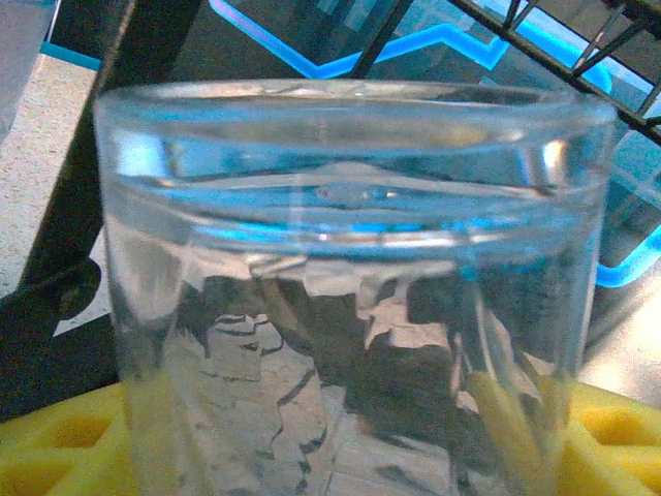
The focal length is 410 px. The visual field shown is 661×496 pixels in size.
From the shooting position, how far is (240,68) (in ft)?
1.740

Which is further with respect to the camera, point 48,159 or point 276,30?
point 276,30

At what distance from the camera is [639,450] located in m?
0.060

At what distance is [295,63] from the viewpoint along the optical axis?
492 mm

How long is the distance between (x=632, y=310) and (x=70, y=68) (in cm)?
64.8

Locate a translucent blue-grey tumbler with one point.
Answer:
(341, 289)

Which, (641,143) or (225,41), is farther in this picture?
(225,41)

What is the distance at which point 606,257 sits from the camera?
14.15 inches

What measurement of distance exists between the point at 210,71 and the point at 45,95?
22.4cm

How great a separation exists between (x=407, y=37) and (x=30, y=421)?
461 millimetres

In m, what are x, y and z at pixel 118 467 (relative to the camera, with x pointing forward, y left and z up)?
(0.067, 0.036, -0.036)

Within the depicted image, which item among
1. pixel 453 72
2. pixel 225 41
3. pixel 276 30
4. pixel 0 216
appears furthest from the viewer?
pixel 225 41

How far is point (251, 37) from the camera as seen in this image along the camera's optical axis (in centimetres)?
51.9

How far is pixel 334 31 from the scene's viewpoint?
1.530ft

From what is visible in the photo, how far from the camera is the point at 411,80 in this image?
43.1 centimetres

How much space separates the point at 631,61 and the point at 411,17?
0.209 m

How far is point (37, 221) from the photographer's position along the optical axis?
0.241 m

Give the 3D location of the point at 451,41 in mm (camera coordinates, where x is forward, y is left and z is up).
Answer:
(408, -122, 214)
